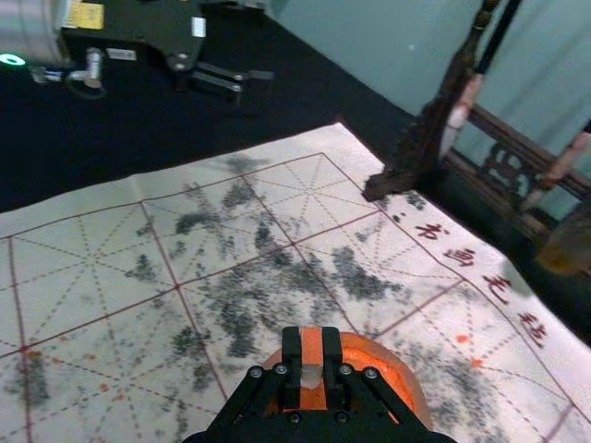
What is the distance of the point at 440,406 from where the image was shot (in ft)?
0.73

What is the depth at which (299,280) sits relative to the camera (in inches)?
11.10

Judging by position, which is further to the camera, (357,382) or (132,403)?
(132,403)

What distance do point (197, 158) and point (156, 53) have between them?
4.99 inches

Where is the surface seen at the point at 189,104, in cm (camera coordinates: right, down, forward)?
(-12.6, -14.3, 44.2)

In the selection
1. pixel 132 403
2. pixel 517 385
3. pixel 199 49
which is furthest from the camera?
pixel 199 49

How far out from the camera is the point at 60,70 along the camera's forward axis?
0.27m

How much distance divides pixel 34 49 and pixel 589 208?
365mm

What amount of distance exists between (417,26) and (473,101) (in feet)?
0.71

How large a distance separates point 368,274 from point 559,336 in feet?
0.47

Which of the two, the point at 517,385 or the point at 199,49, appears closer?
the point at 517,385

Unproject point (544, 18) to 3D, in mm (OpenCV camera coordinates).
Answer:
(230, -186, 330)

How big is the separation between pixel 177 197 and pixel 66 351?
0.15m

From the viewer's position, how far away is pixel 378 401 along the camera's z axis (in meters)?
0.13

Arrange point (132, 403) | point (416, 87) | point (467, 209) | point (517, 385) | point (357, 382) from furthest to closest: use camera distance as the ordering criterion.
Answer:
point (416, 87), point (467, 209), point (517, 385), point (132, 403), point (357, 382)

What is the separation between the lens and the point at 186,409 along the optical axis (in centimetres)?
21.2

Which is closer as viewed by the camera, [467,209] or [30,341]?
[30,341]

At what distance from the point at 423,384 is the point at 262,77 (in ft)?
0.79

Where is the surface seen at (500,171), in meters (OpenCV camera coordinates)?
(0.162, -0.039, 0.281)

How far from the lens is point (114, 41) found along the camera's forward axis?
9.86 inches

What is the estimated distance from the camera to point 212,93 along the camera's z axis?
26.6 centimetres

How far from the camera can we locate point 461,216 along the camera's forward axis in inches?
13.64

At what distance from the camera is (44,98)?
1.389 feet
